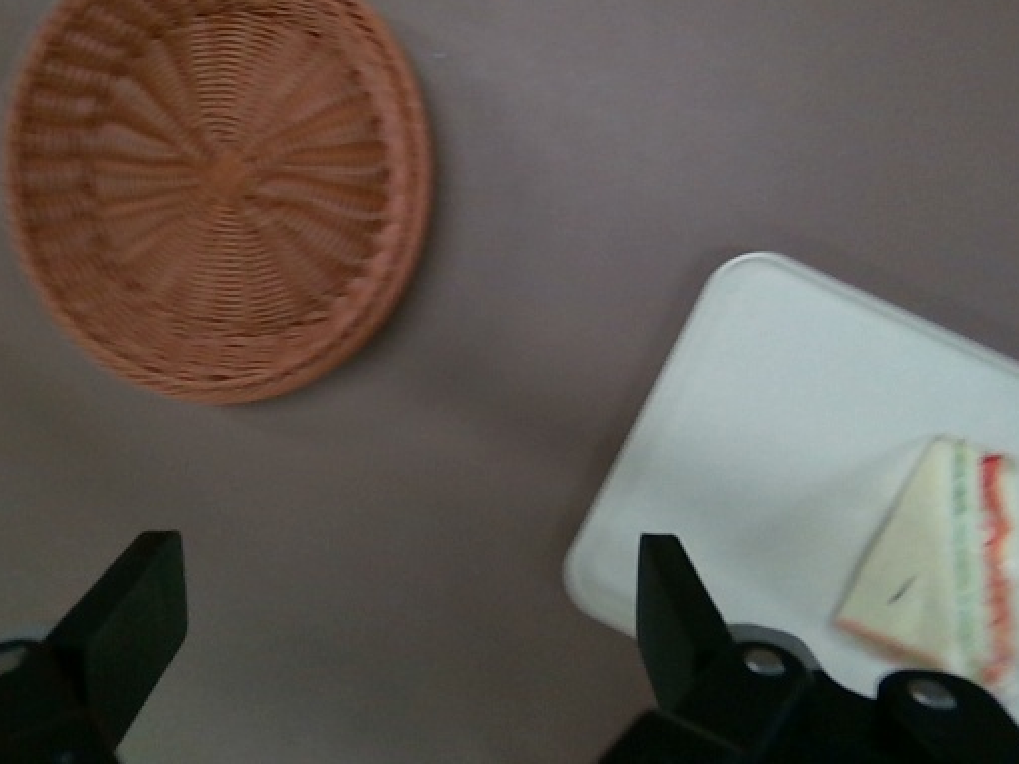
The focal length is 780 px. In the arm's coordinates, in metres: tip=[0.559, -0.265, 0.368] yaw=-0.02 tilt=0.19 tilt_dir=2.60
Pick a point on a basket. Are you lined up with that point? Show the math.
Basket: pixel (217, 141)
Going straight down, the gripper lands at: (542, 333)
Error right in the picture ≈ -0.218 m
Error up in the picture ≈ 0.131 m
Picture right, in the arm's axes = (cos(yaw), sin(yaw)) = (cos(-0.02), sin(-0.02)) = (1.000, -0.020)
Picture up, in the arm's axes = (-sin(yaw), cos(yaw)) = (0.020, 1.000)
Move = error right × picture right + error up × picture up = -0.218 × (1.000, -0.020) + 0.131 × (0.020, 1.000) = (-0.215, 0.135) m
Goal = tip + move = (0.559, -0.265) + (-0.215, 0.135) = (0.344, -0.130) m
Distance to move = √((-0.215)² + 0.135²) = 0.254 m
Lined up (within 0.02 m)? 0.254 ≥ 0.02, so no
